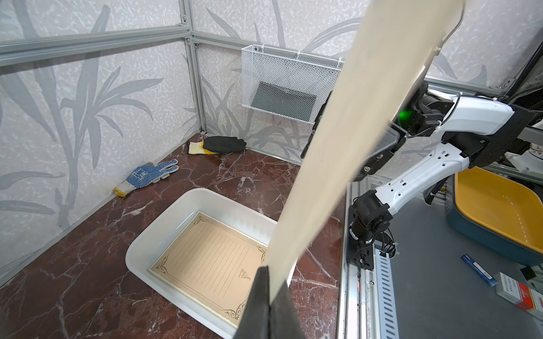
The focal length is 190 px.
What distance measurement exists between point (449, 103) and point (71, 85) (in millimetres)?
804

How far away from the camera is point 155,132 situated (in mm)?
735

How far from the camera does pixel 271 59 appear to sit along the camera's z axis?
2.196ft

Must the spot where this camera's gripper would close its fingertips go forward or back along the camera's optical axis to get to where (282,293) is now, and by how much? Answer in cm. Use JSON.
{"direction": "back", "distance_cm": 2.1}

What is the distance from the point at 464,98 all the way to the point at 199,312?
0.64 m

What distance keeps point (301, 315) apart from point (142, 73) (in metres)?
0.80

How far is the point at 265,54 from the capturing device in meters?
0.65

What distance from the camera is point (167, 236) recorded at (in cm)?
50.5

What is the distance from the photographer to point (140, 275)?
0.38 meters

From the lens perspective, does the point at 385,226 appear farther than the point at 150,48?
No

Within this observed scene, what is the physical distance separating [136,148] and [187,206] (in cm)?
31.7

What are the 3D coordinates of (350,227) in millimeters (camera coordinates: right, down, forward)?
(248, 171, 585)

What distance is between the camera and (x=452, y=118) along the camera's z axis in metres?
0.33

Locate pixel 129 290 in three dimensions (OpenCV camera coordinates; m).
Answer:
(-0.315, 0.256, 0.424)

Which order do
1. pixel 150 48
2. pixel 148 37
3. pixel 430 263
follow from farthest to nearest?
pixel 150 48 → pixel 148 37 → pixel 430 263

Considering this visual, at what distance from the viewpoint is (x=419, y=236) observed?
0.60m

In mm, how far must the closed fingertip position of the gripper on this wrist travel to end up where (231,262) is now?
440

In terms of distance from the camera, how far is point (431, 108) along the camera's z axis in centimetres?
29.6

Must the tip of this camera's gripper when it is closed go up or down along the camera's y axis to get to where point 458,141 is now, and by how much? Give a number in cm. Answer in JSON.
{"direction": "up", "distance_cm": 10.8}

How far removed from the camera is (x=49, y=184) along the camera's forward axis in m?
0.47

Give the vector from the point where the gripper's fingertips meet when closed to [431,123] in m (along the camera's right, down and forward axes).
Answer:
(0.248, -0.116, 0.196)

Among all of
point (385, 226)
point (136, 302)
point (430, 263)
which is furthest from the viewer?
point (430, 263)

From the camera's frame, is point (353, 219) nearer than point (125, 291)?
No

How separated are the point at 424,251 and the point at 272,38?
0.81m

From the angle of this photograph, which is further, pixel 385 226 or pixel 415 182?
pixel 385 226

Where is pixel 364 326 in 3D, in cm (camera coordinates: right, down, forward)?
(20.9, 32.7, 42.0)

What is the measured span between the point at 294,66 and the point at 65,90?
2.074ft
